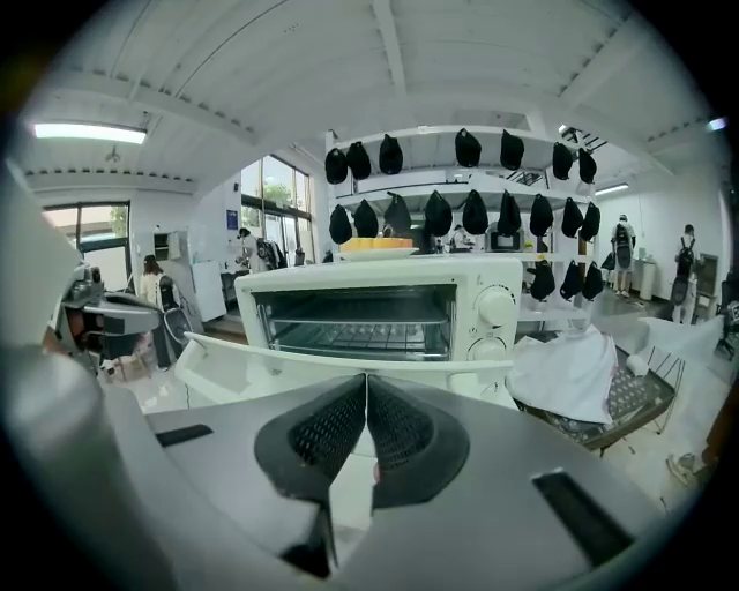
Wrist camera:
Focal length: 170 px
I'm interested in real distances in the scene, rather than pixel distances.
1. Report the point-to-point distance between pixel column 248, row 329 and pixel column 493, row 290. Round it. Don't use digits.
thirty-eight centimetres
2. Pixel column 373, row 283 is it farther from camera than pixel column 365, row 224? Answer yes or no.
no
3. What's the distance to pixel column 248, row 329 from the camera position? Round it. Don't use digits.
twenty-eight centimetres
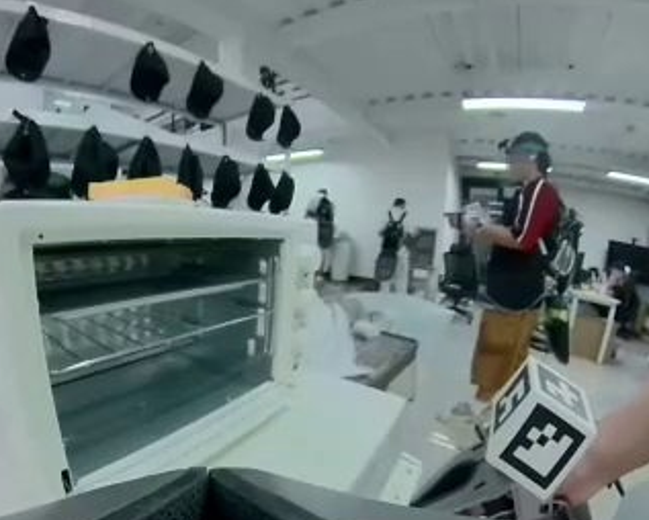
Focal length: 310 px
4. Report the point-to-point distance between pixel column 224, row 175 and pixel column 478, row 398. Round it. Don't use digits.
one hundred eighty-seven centimetres
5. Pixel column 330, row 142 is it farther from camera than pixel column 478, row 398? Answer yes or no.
yes
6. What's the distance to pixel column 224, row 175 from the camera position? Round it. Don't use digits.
one hundred forty-six centimetres
